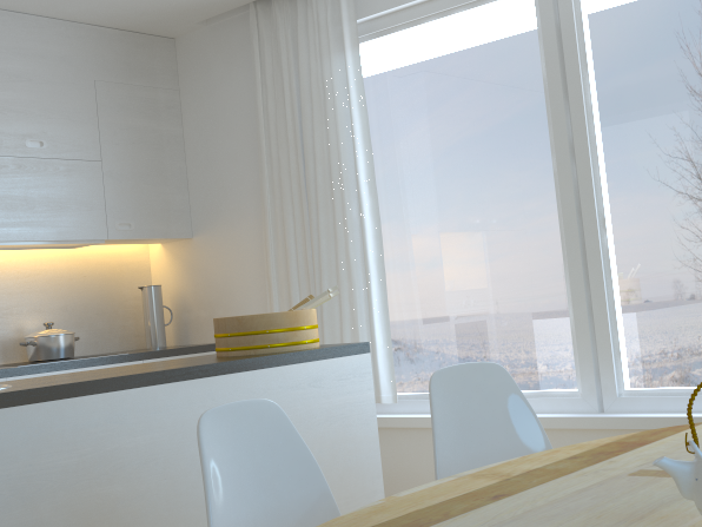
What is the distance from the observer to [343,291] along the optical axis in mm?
5045

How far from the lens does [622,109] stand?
14.3 feet

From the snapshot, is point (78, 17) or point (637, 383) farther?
point (78, 17)

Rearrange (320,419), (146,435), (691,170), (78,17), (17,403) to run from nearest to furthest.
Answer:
1. (17,403)
2. (146,435)
3. (320,419)
4. (691,170)
5. (78,17)

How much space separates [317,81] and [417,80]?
51cm

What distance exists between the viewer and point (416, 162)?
4998 mm

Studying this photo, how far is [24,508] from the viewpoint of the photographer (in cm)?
262

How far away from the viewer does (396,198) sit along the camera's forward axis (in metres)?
5.08

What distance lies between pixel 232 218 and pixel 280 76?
84cm

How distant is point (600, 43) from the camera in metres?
4.40

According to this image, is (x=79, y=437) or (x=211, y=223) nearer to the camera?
(x=79, y=437)

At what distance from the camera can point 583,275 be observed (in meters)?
4.45

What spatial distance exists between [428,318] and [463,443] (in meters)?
2.20

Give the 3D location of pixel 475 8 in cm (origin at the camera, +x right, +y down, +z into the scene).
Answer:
(56, -116, 477)

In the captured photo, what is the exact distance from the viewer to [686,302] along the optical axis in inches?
166

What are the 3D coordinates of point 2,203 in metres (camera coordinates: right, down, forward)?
(-1.68, -0.29, 4.92)

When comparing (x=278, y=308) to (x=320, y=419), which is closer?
(x=320, y=419)

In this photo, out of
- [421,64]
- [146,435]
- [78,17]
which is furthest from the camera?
[78,17]

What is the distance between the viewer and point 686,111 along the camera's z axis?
419 centimetres

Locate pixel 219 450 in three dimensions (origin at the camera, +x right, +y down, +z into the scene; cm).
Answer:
(-28, 40, 221)

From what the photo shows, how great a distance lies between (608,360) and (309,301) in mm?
1426

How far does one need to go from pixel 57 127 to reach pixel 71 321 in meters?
1.09

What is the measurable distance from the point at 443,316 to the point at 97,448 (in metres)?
2.41
